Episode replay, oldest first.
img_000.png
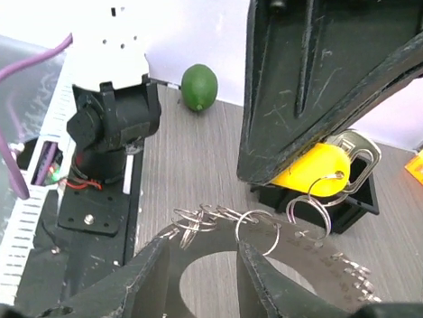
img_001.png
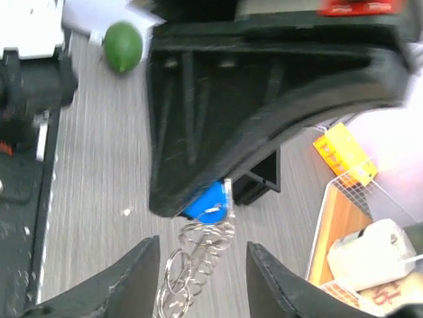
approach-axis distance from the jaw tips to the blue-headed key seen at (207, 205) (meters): 0.027
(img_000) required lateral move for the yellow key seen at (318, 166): right
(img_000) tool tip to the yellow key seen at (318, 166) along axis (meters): 0.027
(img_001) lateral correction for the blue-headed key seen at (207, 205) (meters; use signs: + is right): 0.002
